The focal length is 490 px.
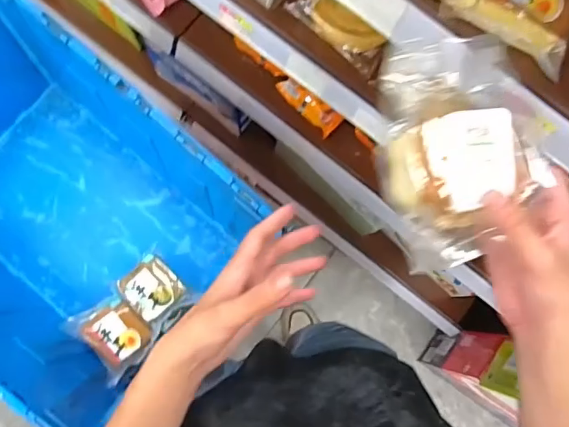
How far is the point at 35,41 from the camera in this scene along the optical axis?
0.887 metres

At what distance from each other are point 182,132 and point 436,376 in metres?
1.094

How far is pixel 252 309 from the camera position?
0.357 meters

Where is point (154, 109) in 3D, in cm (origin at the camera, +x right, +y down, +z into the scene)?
(-17.8, -14.1, 68.8)

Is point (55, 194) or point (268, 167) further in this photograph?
point (268, 167)

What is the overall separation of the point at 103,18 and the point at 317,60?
2.689 ft

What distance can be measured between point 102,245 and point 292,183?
58.2cm

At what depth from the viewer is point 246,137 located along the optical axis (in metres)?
1.332

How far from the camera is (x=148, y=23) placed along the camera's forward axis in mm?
1051

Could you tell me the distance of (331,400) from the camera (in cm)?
40.0

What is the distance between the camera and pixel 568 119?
0.496 metres

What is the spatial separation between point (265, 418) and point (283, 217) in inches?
6.85

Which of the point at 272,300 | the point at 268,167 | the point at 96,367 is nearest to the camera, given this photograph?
the point at 272,300

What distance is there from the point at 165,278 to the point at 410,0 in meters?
0.580

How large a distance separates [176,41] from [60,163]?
0.345 m

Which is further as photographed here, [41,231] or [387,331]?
[387,331]

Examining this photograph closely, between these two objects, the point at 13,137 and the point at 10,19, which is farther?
the point at 13,137

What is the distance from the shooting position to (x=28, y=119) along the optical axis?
0.991 m

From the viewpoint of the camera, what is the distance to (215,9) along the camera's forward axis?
77.5 centimetres

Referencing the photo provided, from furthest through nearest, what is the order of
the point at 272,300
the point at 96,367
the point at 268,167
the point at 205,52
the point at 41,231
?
the point at 268,167 → the point at 205,52 → the point at 41,231 → the point at 96,367 → the point at 272,300

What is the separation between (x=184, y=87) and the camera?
1.251 meters

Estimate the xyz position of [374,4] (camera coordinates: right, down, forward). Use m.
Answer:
(0.093, -0.216, 0.531)

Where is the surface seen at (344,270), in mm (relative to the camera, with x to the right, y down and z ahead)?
(176, 169, 1442)
